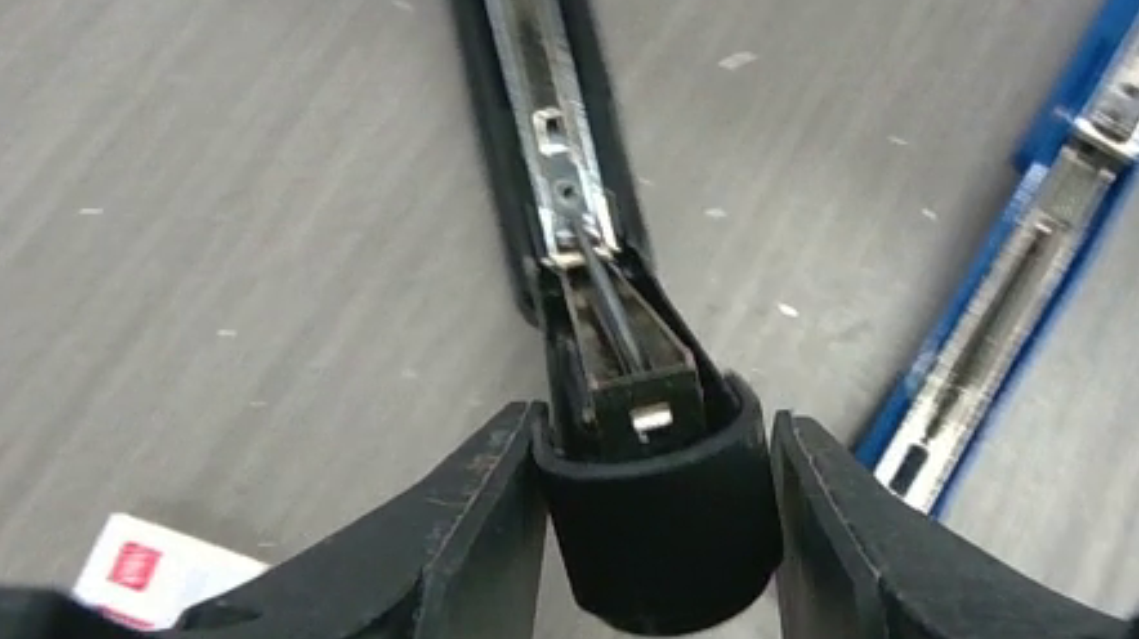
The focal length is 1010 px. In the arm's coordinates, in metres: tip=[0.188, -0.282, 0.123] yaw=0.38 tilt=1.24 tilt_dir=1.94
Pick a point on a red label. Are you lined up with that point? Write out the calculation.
Red label: pixel (135, 565)
Spot straight below the gripper: (655, 428)
Error right in the image ≈ -0.118 m
Error up in the image ≈ -0.011 m
Image right, in the arm's axes = (cos(yaw), sin(yaw)) = (cos(0.38), sin(0.38)) = (0.929, 0.371)
Image up, in the arm's axes = (-sin(yaw), cos(yaw)) = (-0.371, 0.929)
Move = error right · image right + error up · image up = -0.118 · (0.929, 0.371) + (-0.011) · (-0.371, 0.929) = (-0.106, -0.054) m
New position = tip + move = (0.188, -0.282) + (-0.106, -0.054) = (0.082, -0.336) m
Length of the move = √((-0.106)² + (-0.054)²) = 0.119 m
Lined up (within 0.02 m)? 0.119 ≥ 0.02, so no
